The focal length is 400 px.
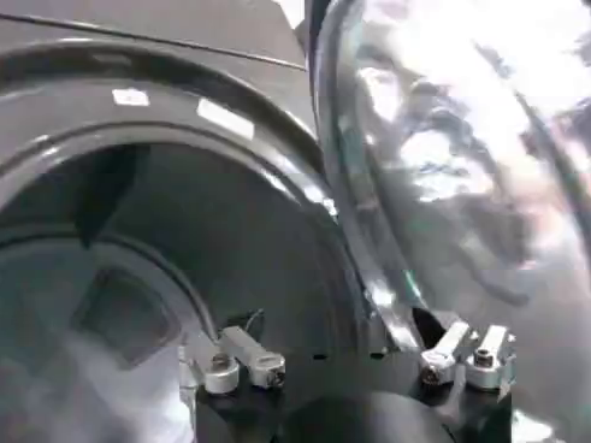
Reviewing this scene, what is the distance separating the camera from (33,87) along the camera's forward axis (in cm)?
37.2

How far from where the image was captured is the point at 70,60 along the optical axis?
1.279ft

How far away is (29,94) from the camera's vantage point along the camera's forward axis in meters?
0.369

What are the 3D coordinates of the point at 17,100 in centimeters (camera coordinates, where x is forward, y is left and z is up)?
(36.0, 24.1, 10.5)

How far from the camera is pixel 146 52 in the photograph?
0.451 metres

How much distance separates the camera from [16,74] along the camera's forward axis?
1.169 feet

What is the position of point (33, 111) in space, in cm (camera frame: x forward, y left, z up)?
(36.5, 23.1, 9.8)

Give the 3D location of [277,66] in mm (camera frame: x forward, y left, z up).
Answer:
(623, 27, 242)

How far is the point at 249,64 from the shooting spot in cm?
57.8

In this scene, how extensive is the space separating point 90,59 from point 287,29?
387 mm

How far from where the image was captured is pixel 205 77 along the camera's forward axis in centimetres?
49.4

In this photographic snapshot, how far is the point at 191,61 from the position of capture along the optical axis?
1.612ft

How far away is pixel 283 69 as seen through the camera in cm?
63.3
